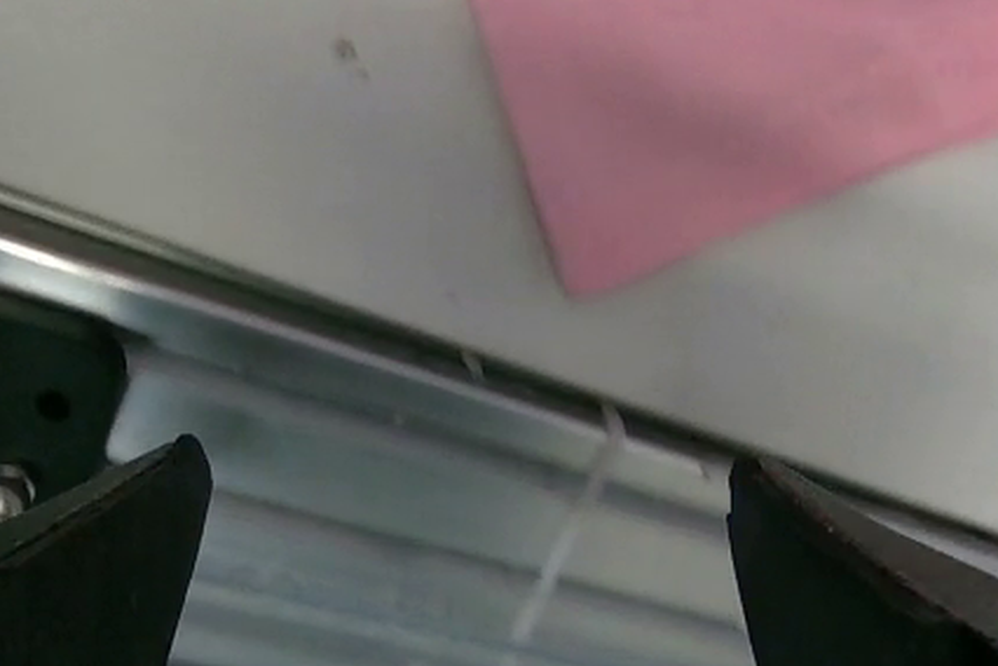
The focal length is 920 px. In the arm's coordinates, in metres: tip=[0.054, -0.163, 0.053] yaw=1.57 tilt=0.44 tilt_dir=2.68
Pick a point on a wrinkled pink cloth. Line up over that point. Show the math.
Wrinkled pink cloth: pixel (750, 1)
Spot straight below the gripper: (427, 339)
Offset right in the picture ~ 0.062 m
Offset up in the picture ~ 0.065 m
Picture right, in the arm's axes = (cos(yaw), sin(yaw)) = (cos(1.57), sin(1.57)) = (0.001, 1.000)
Picture up, in the arm's axes = (-sin(yaw), cos(yaw)) = (-1.000, 0.001)
Move = offset right * picture right + offset up * picture up = 0.062 * (0.001, 1.000) + 0.065 * (-1.000, 0.001) = (-0.065, 0.062) m
Goal = tip + move = (0.054, -0.163) + (-0.065, 0.062) = (-0.011, -0.101) m
Distance to move = sqrt((-0.065)**2 + 0.062**2) = 0.090 m
Lined up before moving (within 0.02 m)? 0.090 >= 0.02, so no
